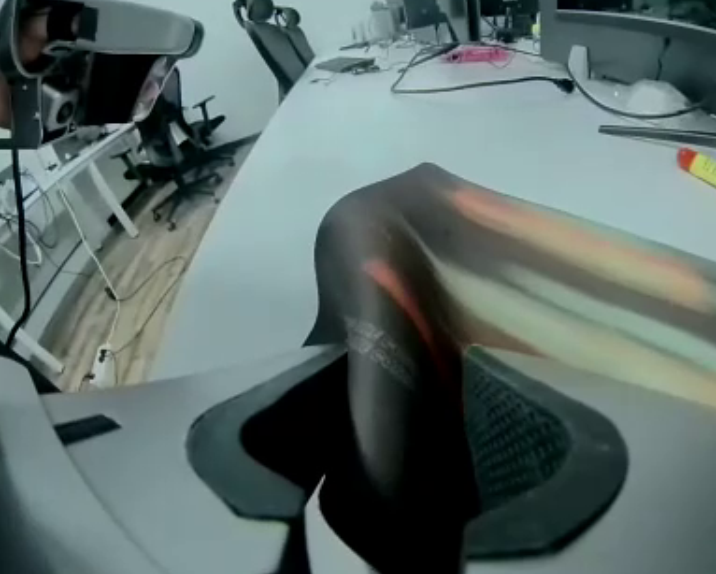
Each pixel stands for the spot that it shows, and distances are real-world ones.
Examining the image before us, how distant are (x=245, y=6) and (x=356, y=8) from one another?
1897mm

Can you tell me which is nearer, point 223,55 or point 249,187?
point 249,187

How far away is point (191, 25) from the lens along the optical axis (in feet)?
0.38

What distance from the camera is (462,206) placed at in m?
0.14

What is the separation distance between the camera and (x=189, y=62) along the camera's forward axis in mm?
2028

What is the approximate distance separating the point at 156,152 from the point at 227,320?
2166 mm

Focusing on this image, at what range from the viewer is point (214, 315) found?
0.18 meters

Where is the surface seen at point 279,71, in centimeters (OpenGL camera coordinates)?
(-30.9, 72.7, -79.9)

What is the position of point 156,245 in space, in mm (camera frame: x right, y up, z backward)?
(-1488, 222, -1905)

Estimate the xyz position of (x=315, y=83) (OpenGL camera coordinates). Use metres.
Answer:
(-0.150, 0.587, -0.692)

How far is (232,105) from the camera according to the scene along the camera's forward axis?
240.2 cm

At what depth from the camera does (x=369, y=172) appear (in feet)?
0.80

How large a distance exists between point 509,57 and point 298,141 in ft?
1.88

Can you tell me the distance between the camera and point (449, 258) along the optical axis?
0.13 metres

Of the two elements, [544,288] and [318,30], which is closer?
[544,288]

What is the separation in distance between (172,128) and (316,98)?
183.5 centimetres

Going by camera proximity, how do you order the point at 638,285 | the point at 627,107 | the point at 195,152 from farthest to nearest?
the point at 195,152 → the point at 627,107 → the point at 638,285

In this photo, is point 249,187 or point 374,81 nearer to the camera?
point 249,187

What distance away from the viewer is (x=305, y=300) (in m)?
0.17

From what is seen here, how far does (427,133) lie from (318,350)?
270 millimetres

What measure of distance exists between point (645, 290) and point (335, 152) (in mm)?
306

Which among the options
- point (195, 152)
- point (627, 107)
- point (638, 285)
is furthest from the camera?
point (195, 152)

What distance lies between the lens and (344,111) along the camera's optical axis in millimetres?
407
